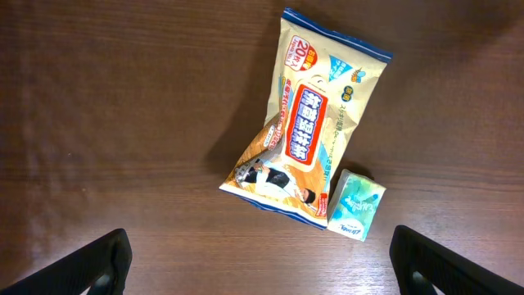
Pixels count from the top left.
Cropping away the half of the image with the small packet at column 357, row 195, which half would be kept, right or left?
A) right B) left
B
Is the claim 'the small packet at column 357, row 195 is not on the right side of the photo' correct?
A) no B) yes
A
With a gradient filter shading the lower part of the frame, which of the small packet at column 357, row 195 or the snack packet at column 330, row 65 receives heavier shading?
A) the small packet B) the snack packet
A
